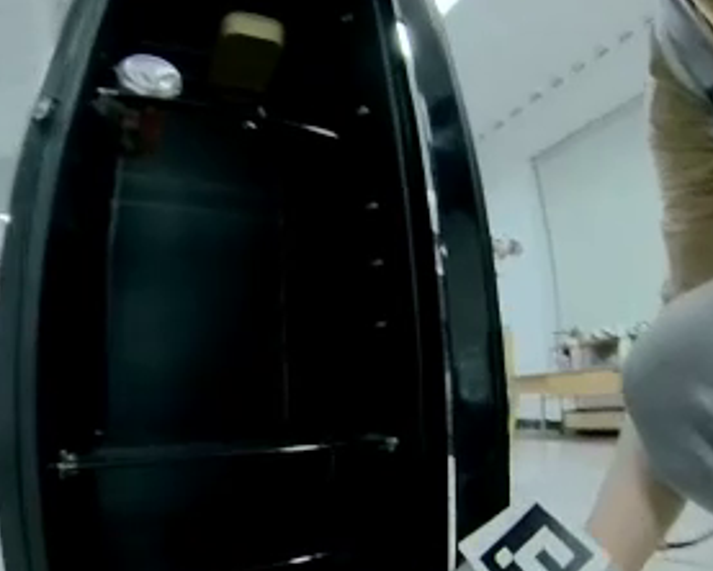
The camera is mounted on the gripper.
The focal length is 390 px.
The front-to-back separation from the spot at (27, 513) back to the spot at (642, 191) is 285.3cm.
The scene depth at the spot at (9, 443) is 18.5cm.
The distance of the spot at (11, 317) from the spot at (27, 513) is about 13.7cm.
Between the spot at (153, 327) and the spot at (559, 194), the distance is 403.6cm.
The scene depth at the spot at (11, 317) is 21.2cm.
The spot at (153, 327) and the spot at (500, 147) differ in depth, and the closer of them is the spot at (153, 327).
